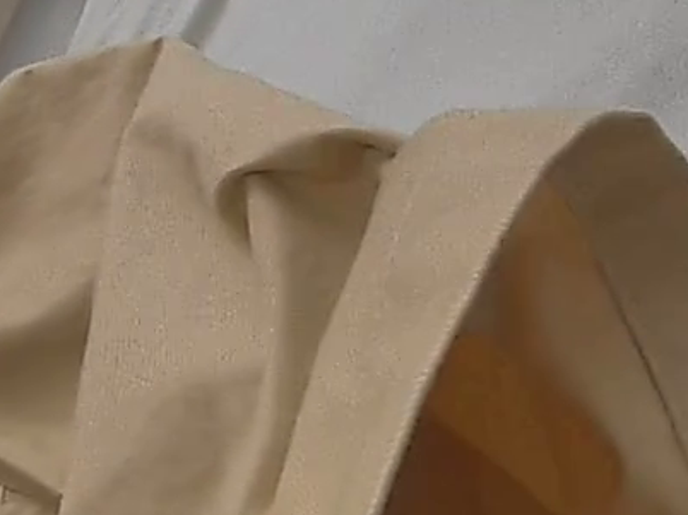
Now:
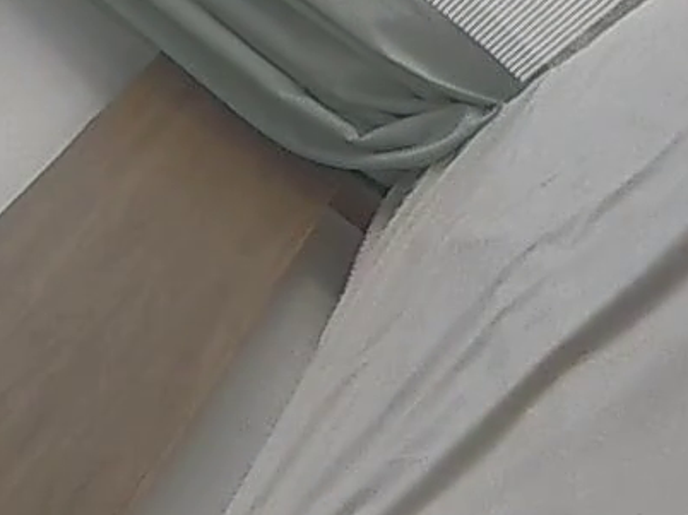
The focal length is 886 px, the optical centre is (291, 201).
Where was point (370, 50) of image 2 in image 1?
out of view
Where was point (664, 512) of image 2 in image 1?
[342, 23]
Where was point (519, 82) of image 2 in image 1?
out of view
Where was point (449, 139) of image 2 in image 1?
out of view
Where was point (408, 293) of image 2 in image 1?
out of view
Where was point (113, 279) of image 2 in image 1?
out of view
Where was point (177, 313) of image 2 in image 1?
out of view
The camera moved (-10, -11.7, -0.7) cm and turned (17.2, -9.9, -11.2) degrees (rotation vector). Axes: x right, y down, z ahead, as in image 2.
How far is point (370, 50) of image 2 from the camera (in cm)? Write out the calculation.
Same point in image 1: out of view, so can't triangulate
Estimated depth ≈ 138.5 cm
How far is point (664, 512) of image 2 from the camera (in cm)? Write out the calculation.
Same point in image 1: (342, 23)
Lens distortion: too large to triangulate
Estimated depth ≈ 46.5 cm
